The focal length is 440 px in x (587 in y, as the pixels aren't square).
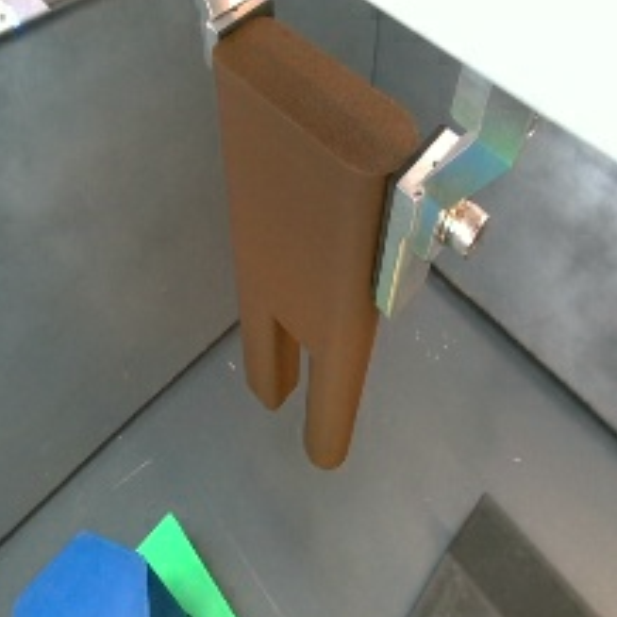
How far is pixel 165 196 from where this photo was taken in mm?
336

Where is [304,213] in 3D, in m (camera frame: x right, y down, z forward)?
(-0.001, -0.021, 0.127)

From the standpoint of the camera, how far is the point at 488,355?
38.2 cm

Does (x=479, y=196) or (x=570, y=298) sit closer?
(x=570, y=298)

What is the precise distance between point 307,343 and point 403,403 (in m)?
0.213

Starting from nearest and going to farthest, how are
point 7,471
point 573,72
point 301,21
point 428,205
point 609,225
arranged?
point 573,72, point 428,205, point 7,471, point 609,225, point 301,21

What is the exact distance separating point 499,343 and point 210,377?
0.812 feet

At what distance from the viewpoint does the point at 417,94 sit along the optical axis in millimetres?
422

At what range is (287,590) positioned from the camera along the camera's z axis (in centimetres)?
29.4

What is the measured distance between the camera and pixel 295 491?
323 mm

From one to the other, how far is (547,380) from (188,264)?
0.305m

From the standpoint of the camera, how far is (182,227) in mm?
344

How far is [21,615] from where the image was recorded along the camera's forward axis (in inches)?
5.81

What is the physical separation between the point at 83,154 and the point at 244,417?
18.7cm

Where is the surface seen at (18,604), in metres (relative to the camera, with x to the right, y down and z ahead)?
(-0.099, 0.076, 0.149)

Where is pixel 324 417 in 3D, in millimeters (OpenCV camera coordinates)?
(6, 35, 190)

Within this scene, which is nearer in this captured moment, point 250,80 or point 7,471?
point 250,80

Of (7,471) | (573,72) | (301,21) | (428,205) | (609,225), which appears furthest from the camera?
(301,21)

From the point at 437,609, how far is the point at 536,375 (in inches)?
6.83

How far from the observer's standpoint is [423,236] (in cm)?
11.0

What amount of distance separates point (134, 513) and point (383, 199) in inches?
10.87

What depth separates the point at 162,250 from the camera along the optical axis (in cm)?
33.7

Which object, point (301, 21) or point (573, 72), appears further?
point (301, 21)
